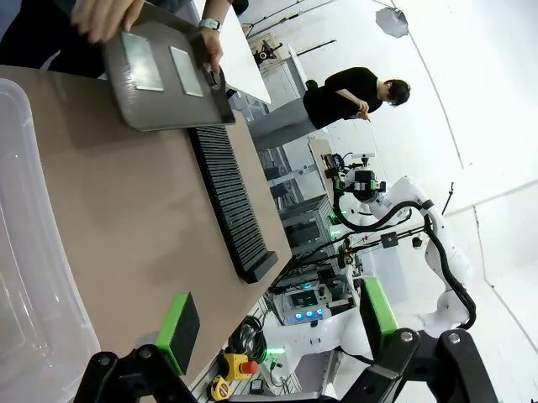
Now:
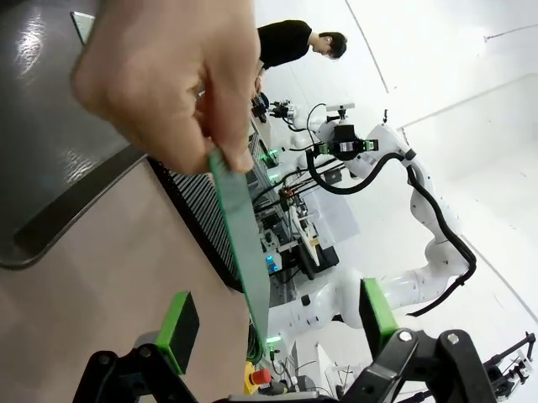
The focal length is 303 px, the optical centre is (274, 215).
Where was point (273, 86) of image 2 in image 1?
[353, 152]
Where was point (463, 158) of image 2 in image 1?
[530, 241]
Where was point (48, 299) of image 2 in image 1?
[106, 207]
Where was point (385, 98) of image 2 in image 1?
[458, 174]
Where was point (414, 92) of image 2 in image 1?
[487, 170]
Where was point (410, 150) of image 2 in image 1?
[428, 201]
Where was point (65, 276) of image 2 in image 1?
[121, 203]
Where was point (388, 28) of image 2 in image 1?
[466, 104]
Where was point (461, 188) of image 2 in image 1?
[524, 272]
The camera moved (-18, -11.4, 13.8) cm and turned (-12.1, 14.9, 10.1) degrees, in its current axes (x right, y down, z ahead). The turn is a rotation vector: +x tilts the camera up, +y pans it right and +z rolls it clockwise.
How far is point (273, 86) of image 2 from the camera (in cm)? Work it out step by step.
In image 1: (353, 152)
Lens distortion: too large to triangulate
Depth ≈ 394.5 cm
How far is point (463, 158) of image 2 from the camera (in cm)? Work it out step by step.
In image 1: (530, 241)
Lens distortion: too large to triangulate
Depth ≈ 428.5 cm
